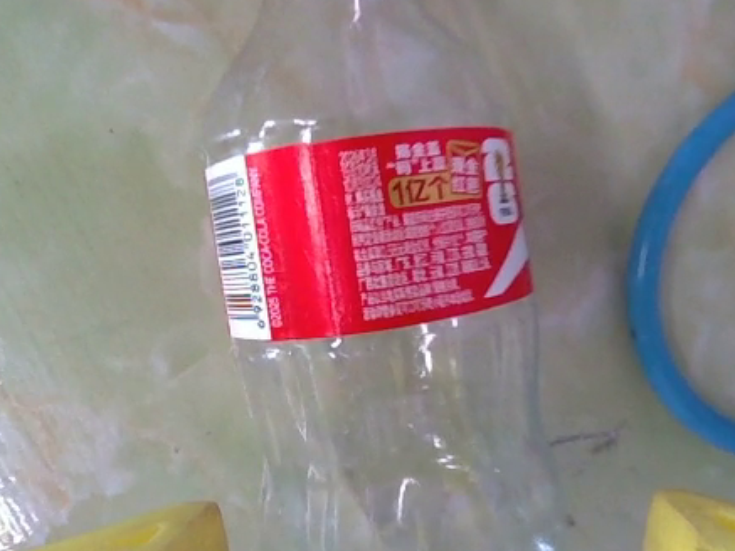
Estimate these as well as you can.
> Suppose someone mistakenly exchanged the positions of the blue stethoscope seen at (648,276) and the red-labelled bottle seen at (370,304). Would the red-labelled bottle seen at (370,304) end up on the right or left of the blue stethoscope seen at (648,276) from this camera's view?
Right
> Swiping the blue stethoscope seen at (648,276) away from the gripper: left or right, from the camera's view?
Right
